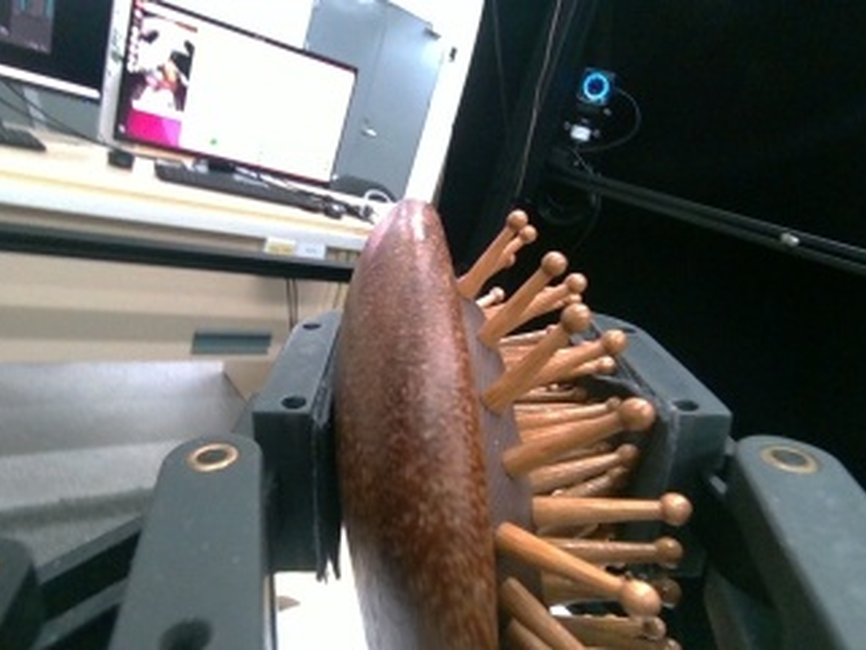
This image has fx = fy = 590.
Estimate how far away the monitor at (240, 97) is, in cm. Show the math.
True span: about 60.0 cm
Opposite edges: (122, 67), (342, 124)
Span in pixels = sqrt((342 - 122)^2 + (124 - 67)^2) = 227 px
Distance from the camera = focal length * true span / span in pixels = 590 * 60.0 / 227 = 155.9 cm
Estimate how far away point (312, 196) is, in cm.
170.9
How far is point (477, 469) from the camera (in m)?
0.071
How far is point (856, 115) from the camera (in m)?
0.991
